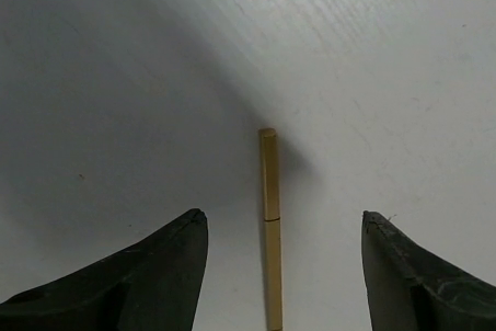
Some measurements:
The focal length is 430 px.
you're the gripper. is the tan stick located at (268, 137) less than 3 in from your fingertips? Yes
